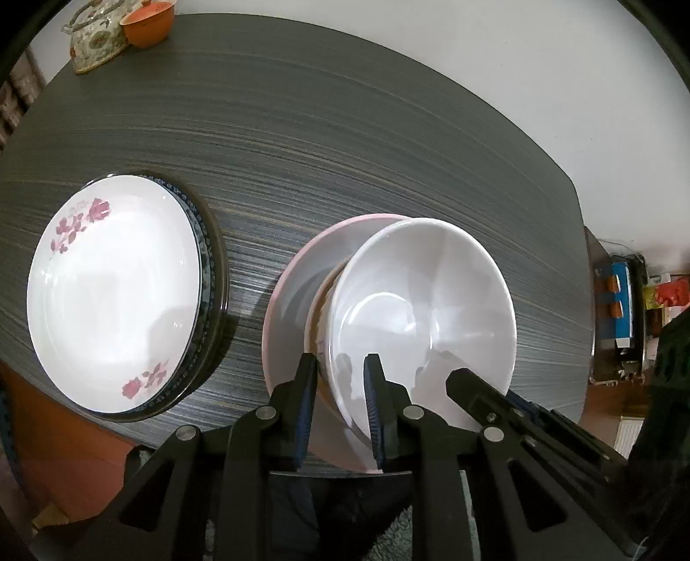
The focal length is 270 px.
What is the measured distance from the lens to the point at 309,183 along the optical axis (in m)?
0.217

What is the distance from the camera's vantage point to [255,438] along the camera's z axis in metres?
0.062

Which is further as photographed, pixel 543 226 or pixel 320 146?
pixel 543 226

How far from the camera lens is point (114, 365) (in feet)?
0.447

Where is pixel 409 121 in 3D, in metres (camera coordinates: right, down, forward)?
(0.075, -0.188, 0.273)

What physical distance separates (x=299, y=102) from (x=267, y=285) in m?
0.190

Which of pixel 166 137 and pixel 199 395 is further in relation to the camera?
pixel 166 137

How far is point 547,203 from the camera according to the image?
36.2 centimetres

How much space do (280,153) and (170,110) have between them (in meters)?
0.134

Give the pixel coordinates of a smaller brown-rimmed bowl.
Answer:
[318, 311]

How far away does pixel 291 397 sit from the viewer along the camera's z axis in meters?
0.082

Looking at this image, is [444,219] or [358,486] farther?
[444,219]

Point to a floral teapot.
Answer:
(95,40)

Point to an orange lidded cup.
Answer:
(149, 24)

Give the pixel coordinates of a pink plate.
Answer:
(292,311)

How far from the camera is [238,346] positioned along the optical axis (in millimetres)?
178

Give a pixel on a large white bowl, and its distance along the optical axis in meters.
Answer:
(425, 311), 0.151 meters

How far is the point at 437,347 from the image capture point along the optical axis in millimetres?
152

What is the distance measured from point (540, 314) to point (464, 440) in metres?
0.331

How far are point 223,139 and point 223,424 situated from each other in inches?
9.22

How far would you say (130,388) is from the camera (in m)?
0.132

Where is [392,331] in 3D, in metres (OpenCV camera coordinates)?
(0.027, 0.028, 0.147)

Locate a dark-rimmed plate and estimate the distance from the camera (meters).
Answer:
(213,276), 0.167 meters
